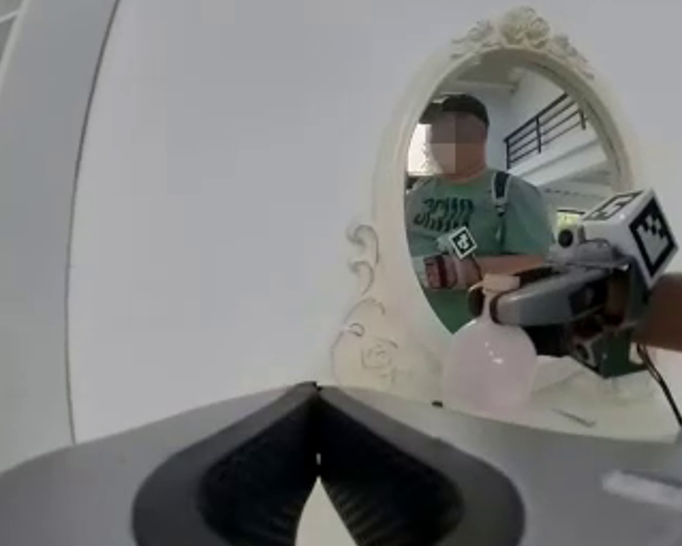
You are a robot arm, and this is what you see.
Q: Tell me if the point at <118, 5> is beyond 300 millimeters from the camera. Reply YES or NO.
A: YES
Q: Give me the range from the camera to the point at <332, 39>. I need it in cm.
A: The depth is 55.6 centimeters.
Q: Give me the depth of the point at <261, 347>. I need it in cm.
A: About 62.2 centimeters.
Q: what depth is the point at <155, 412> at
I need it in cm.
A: The depth is 65.1 centimeters.
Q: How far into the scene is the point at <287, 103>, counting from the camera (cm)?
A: Somewhere near 57.5 centimeters.
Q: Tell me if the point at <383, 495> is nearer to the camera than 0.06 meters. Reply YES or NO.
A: NO
